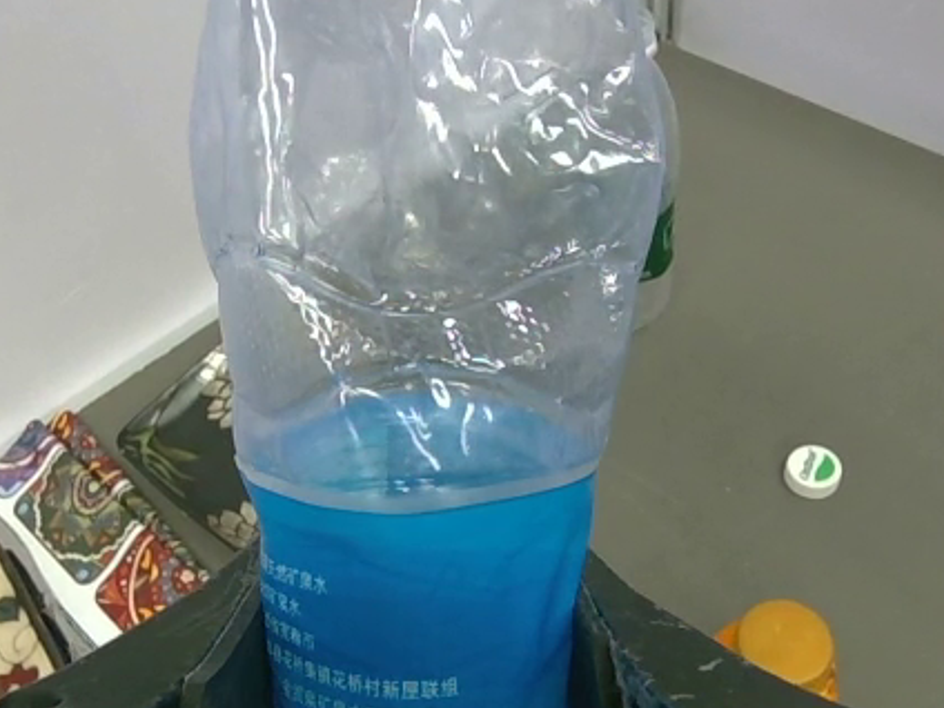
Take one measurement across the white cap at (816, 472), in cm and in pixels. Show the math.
True size ≈ 3.4 cm
Edge pixels: (784, 472), (842, 472)
Apparent size = 842 - 784 = 58 px
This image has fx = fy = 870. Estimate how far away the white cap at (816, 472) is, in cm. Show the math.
Distance from the camera = focal length * true size / apparent size = 870 * 3.4 / 58 = 51.0 cm
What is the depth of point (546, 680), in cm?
10.5
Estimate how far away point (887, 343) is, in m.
0.587
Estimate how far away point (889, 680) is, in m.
0.460
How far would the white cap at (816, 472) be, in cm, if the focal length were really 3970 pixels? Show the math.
Distance from the camera = focal length * true size / apparent size = 3970 * 3.4 / 58 = 232.7 cm
